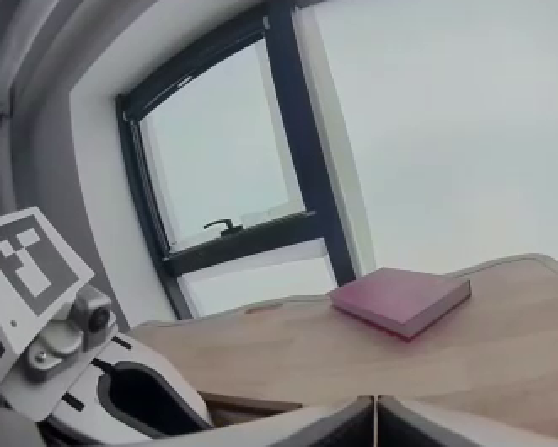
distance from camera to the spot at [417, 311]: 300 mm
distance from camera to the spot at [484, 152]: 687 mm
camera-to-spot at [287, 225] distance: 990 mm
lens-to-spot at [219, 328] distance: 639 mm
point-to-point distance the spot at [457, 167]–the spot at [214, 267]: 1117 mm
